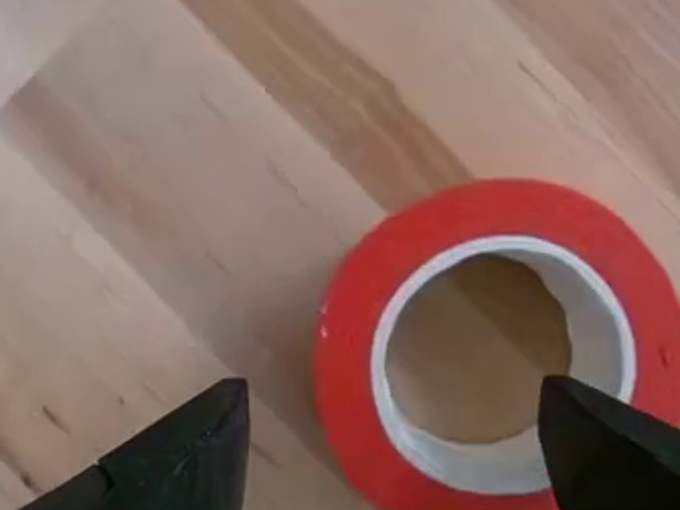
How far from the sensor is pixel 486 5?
5.17 inches

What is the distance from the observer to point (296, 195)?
131 millimetres

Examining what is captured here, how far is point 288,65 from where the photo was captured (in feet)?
0.431

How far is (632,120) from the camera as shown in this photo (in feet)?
0.429

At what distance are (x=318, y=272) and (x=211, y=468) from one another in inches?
2.19

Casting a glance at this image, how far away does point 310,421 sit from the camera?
5.11 inches

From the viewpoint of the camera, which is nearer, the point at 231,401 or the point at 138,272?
the point at 231,401

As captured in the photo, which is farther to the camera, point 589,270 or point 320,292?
point 320,292

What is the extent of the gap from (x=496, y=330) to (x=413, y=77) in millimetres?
53

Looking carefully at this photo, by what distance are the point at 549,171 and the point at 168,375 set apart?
8.6 cm

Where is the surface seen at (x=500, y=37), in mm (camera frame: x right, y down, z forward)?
(32, -43, 131)

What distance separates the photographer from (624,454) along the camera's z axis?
7.9 centimetres

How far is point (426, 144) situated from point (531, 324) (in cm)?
4.2

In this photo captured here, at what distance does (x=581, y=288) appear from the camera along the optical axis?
11.2cm

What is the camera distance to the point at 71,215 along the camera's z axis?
0.131 metres

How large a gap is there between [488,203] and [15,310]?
0.094 m

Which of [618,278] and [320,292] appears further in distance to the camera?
[320,292]

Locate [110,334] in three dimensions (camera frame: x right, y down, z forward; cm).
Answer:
(-4.6, 1.6, 13.0)

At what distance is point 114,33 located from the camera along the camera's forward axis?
0.132 meters

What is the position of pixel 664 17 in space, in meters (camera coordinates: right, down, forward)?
(0.064, -0.047, 0.131)
